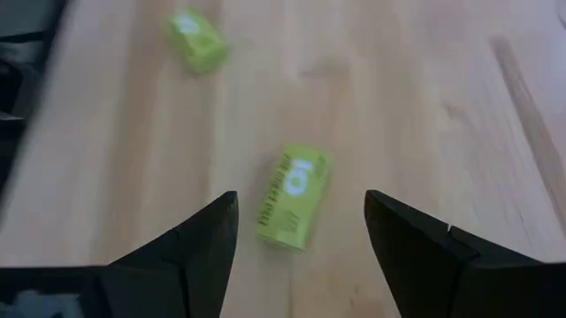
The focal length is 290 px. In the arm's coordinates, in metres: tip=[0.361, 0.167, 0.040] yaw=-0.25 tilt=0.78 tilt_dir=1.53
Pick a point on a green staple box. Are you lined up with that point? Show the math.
Green staple box: at (299, 180)
Going straight down, the gripper lands at: (319, 228)
Offset right in the picture ≈ -0.009 m
Offset up in the picture ≈ 0.023 m
Picture right, in the arm's axes = (cos(yaw), sin(yaw)) = (cos(-0.25), sin(-0.25)) = (0.969, -0.247)
Picture up, in the arm's axes = (-sin(yaw), cos(yaw)) = (0.247, 0.969)
Move = offset right * picture right + offset up * picture up = -0.009 * (0.969, -0.247) + 0.023 * (0.247, 0.969) = (-0.003, 0.025) m
New position = tip + move = (0.361, 0.167) + (-0.003, 0.025) = (0.358, 0.192) m
Length of the move = sqrt((-0.003)^2 + 0.025^2) = 0.025 m
Lined up (within 0.02 m)? 0.025 >= 0.02, so no
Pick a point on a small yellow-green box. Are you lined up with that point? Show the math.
Small yellow-green box: at (199, 42)
Going straight down, the gripper lands at: (319, 228)
Offset right in the picture ≈ -0.074 m
Offset up in the picture ≈ 0.124 m
Picture right, in the arm's axes = (cos(yaw), sin(yaw)) = (cos(-0.25), sin(-0.25)) = (0.969, -0.247)
Picture up, in the arm's axes = (-sin(yaw), cos(yaw)) = (0.247, 0.969)
Move = offset right * picture right + offset up * picture up = -0.074 * (0.969, -0.247) + 0.124 * (0.247, 0.969) = (-0.041, 0.138) m
New position = tip + move = (0.361, 0.167) + (-0.041, 0.138) = (0.320, 0.305) m
Length of the move = sqrt((-0.041)^2 + 0.138^2) = 0.144 m
Lined up (within 0.02 m)? 0.144 >= 0.02, so no
